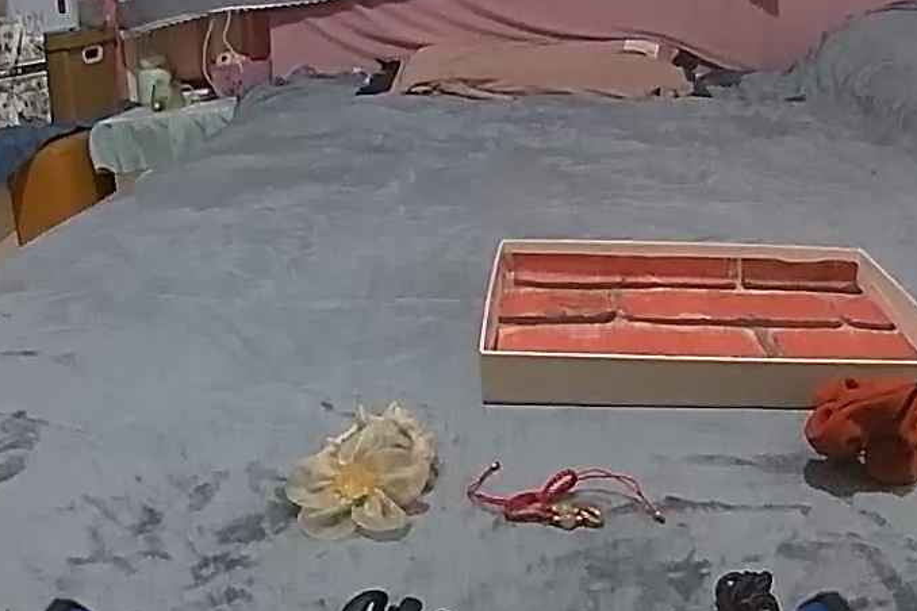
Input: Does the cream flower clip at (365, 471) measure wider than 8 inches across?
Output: no
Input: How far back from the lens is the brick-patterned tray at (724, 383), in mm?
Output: 499 millimetres
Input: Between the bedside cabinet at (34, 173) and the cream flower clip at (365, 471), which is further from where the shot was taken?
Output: the bedside cabinet
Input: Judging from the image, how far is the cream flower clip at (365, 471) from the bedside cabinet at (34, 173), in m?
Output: 1.890 metres
